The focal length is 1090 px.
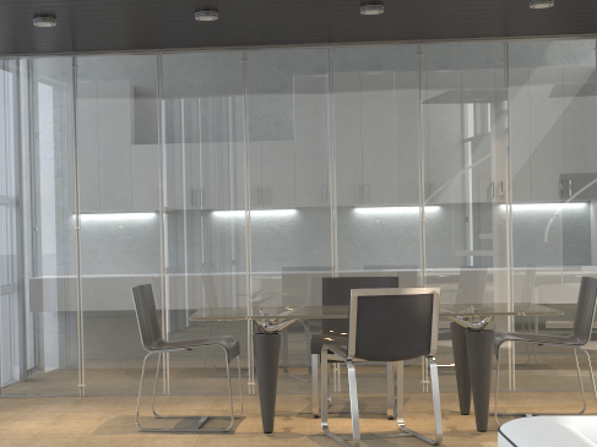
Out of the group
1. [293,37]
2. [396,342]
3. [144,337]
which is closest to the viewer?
[396,342]

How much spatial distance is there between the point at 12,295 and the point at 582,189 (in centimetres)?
447

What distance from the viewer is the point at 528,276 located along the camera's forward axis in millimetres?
8476

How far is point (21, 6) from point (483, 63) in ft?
11.8

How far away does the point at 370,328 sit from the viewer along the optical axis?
6228 mm

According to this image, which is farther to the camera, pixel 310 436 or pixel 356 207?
pixel 356 207

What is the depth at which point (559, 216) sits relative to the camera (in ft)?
27.8

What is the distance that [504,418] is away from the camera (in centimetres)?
726

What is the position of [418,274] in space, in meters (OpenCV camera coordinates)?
(0.91, 0.40, 8.42)

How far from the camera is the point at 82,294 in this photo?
8.39m

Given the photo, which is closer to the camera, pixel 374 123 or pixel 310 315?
pixel 310 315

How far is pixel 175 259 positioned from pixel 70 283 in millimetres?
850

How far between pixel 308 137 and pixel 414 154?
823mm

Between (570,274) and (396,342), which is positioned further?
(570,274)

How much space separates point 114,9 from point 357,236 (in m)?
2.70

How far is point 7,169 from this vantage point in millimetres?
8442

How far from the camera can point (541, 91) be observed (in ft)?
27.8

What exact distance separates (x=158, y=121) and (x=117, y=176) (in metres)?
0.54

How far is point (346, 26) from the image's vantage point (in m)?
7.75

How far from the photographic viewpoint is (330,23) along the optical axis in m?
7.63

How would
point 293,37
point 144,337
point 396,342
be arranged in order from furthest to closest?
point 293,37 > point 144,337 > point 396,342

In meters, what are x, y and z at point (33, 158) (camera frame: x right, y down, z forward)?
(-2.08, -0.51, 8.43)

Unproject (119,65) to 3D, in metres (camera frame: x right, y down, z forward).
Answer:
(-1.40, -1.24, 8.44)
